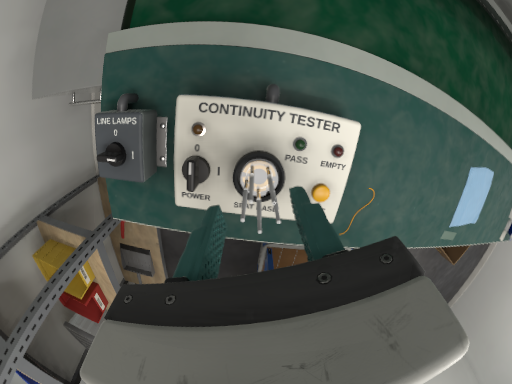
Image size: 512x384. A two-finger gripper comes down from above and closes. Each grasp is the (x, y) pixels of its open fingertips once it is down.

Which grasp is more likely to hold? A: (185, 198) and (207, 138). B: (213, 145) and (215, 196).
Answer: A

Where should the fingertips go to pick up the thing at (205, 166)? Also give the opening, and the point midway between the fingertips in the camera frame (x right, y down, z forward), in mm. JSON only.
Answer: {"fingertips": [[182, 169], [218, 171]], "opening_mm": 41, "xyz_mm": [-59, -23, 212]}

